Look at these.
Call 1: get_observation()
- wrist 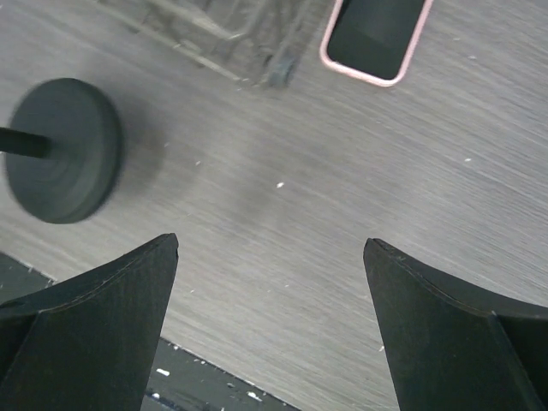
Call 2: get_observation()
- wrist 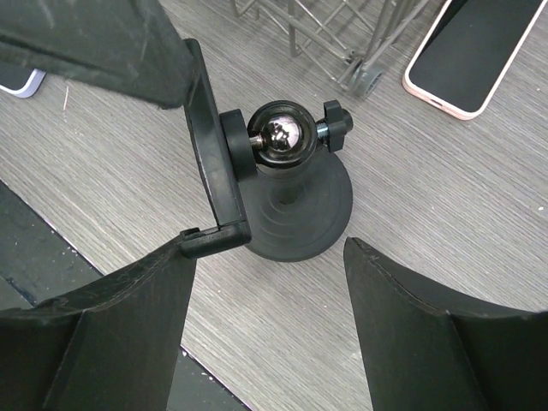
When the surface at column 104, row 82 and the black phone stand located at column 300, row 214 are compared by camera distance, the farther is the black phone stand located at column 300, row 214.
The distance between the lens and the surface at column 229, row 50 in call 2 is 0.32 m.
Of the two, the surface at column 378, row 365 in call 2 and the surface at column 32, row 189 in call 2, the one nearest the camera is the surface at column 378, row 365 in call 2.
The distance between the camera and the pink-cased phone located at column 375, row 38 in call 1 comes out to 0.29 m.
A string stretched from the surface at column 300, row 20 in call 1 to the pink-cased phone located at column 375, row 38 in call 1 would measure 0.07 m.
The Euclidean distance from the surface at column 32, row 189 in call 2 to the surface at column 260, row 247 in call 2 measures 0.23 m.
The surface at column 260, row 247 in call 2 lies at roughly 0.28 m from the camera.
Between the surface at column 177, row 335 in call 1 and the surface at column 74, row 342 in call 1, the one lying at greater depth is the surface at column 177, row 335 in call 1.
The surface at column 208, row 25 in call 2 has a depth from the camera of 0.32 m.
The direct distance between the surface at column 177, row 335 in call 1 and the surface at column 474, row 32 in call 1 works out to 0.39 m.
